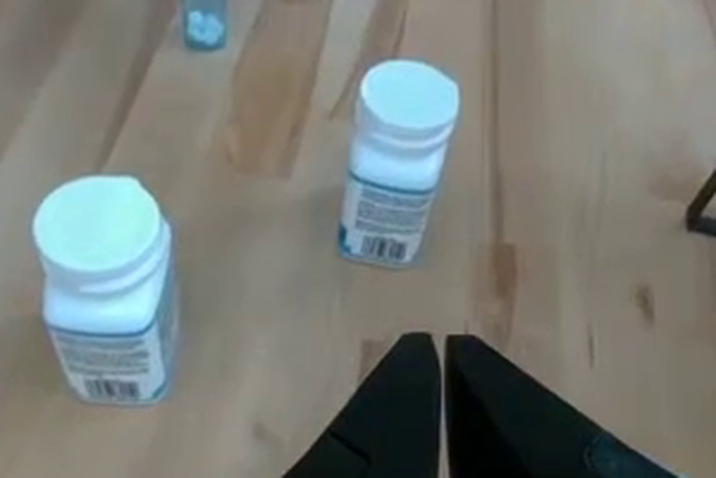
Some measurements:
**Which side of the white bottle at pixel (x=103, y=235), left or right as the camera sees it, would you poke so that it slides farther from the cap at pixel (x=411, y=94)?
a) right b) left**
a)

**If the image were wrongly displayed as its mirror image, which way would one look from the cap at pixel (x=411, y=94) to find the white bottle at pixel (x=103, y=235), left or right?
a) right b) left**
a)

